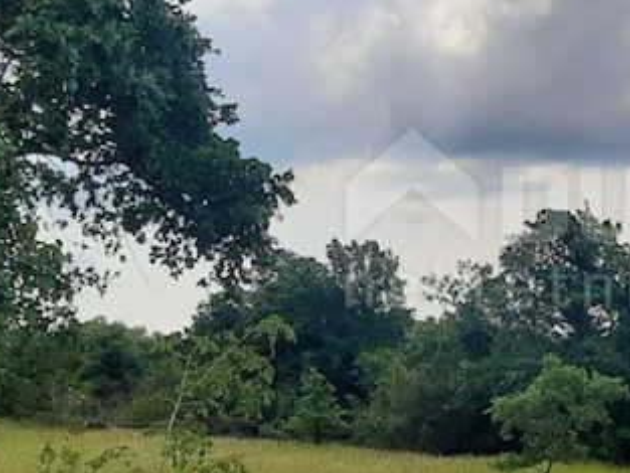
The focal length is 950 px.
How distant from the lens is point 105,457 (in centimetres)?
732

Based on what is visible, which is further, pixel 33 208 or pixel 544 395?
pixel 544 395

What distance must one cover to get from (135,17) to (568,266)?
83.5 feet

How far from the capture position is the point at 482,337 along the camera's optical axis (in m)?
34.4

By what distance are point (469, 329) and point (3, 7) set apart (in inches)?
1086

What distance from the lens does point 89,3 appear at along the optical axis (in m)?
8.50

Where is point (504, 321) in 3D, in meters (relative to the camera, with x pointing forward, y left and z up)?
(33.08, -6.92, -3.03)

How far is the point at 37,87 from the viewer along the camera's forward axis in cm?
898

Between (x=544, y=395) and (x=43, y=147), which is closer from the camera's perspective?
(x=43, y=147)

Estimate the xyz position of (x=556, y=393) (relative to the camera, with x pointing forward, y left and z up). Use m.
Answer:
(18.28, -4.89, -3.14)

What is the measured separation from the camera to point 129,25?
901 cm

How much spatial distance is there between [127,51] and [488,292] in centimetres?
2641

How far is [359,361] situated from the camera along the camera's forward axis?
42.0 meters

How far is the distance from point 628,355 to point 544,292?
13.9 feet

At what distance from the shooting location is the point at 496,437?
103 feet

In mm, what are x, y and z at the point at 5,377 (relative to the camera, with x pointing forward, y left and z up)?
(9253, 2558, -1238)

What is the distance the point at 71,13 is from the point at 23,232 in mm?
1914

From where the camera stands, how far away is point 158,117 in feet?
31.0

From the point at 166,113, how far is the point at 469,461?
1845 cm

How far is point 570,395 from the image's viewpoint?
60.2 feet
